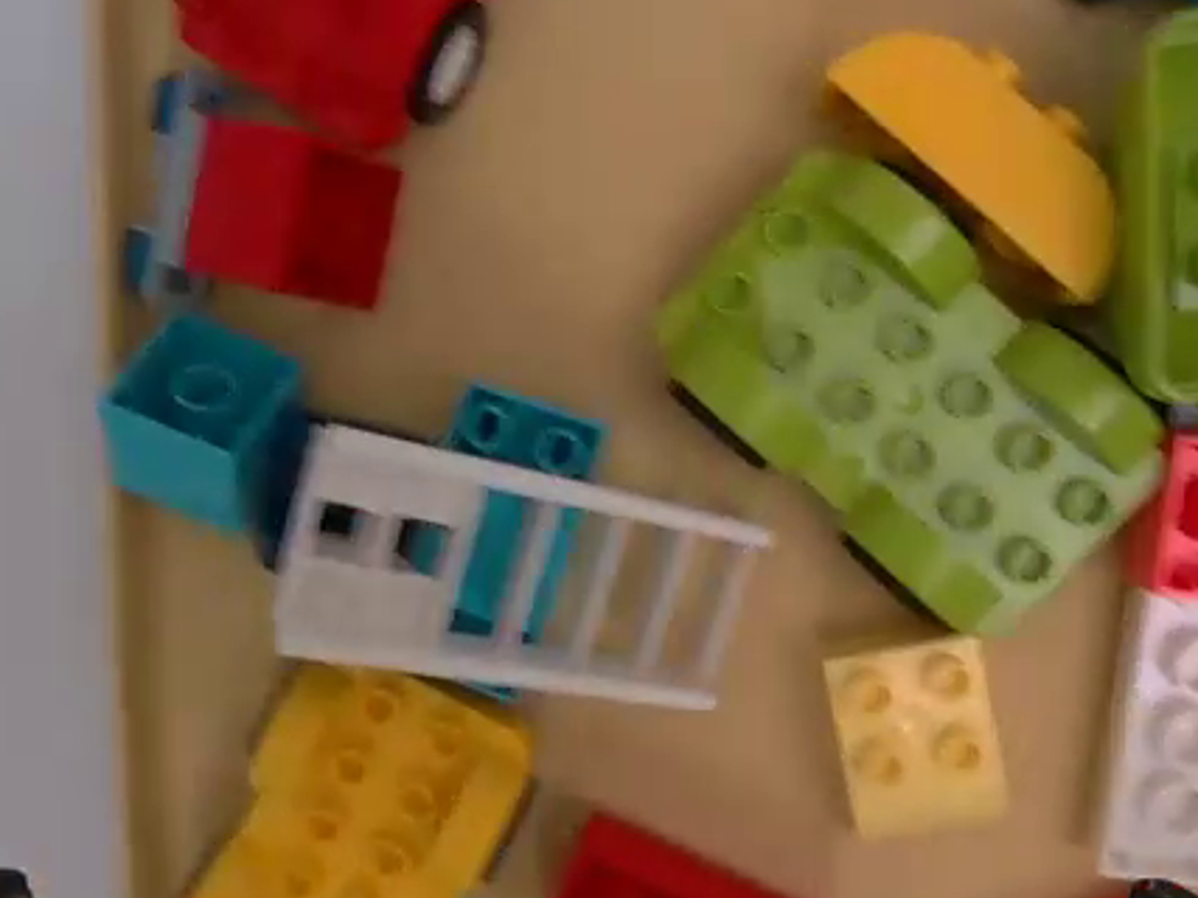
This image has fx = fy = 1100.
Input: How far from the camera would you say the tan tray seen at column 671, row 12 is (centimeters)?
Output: Roughly 23.4 centimeters.
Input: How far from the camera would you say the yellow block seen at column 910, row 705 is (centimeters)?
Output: Roughly 23.5 centimeters.
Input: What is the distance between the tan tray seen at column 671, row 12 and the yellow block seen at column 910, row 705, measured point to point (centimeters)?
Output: Around 15.7 centimeters.
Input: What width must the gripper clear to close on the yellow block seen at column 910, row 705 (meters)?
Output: Probably around 0.033 meters.
